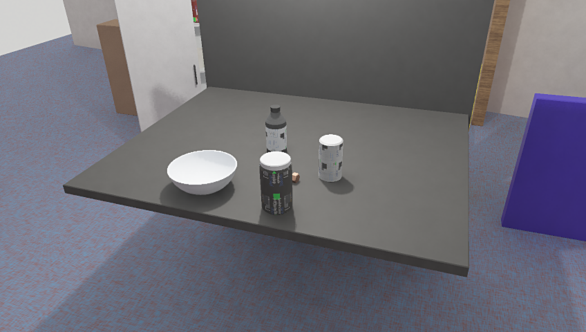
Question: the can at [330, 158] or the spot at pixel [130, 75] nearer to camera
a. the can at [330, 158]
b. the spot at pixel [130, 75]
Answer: a. the can at [330, 158]

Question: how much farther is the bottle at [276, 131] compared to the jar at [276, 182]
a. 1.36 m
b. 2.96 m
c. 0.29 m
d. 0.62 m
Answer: c. 0.29 m

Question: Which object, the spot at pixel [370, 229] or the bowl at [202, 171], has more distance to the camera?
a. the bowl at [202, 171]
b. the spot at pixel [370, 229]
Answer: a. the bowl at [202, 171]

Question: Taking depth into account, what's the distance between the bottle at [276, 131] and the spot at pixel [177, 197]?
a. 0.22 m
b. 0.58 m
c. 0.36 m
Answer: c. 0.36 m

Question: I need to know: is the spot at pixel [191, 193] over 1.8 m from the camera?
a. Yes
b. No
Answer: b. No

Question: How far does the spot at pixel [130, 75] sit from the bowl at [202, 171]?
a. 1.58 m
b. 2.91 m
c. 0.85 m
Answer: a. 1.58 m

